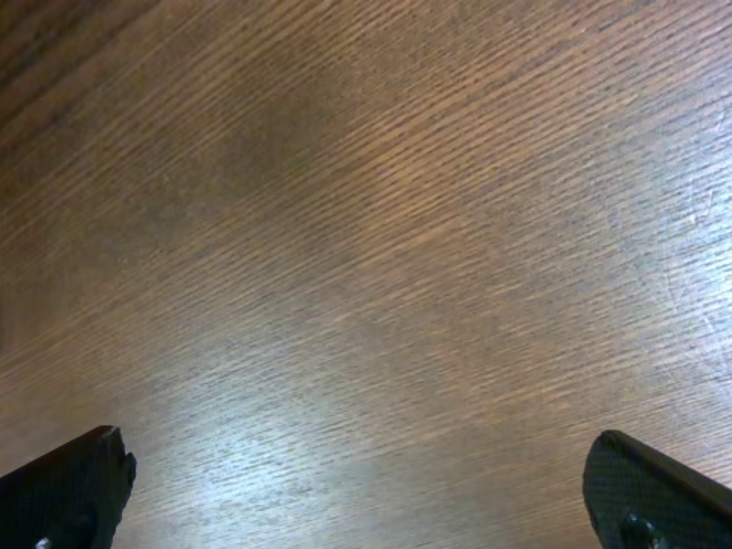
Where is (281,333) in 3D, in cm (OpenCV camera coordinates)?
(-3.4, 2.3, 19.6)

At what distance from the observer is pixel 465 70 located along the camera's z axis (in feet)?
0.487

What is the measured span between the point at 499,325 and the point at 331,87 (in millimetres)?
100

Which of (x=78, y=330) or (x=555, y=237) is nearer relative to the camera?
(x=555, y=237)

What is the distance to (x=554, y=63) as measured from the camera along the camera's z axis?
0.143 metres

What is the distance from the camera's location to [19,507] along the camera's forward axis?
0.210 ft

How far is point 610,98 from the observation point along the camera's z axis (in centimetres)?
14.4

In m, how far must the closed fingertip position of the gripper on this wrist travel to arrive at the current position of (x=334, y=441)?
0.124

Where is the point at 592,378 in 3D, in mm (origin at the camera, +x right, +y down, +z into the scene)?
(81, 38, 179)

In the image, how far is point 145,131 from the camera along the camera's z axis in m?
0.174

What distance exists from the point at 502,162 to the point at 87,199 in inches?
6.10

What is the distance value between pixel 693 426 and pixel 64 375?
0.264 meters

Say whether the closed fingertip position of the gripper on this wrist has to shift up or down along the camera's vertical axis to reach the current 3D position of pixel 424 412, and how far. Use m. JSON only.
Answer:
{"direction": "down", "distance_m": 0.021}

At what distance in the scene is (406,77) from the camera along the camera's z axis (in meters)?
0.152

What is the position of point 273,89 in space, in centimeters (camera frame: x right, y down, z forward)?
(-3.0, -6.1, 16.1)

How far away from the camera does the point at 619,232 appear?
158 mm

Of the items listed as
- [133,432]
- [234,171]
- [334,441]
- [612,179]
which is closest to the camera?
[612,179]

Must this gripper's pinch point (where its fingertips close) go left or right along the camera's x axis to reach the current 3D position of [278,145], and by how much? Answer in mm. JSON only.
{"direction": "left", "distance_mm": 28}

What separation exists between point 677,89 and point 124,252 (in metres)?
0.198

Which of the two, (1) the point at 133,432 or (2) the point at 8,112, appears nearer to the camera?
(2) the point at 8,112

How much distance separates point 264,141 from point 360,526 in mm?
177

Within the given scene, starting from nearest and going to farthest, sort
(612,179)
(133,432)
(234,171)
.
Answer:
(612,179) < (234,171) < (133,432)

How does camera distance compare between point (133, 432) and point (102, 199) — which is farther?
point (133, 432)

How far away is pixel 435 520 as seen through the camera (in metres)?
0.219

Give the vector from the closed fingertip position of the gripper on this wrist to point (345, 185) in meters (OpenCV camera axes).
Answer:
(-0.005, -0.065, 0.074)

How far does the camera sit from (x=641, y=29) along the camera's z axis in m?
0.136

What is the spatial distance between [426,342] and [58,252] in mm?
155
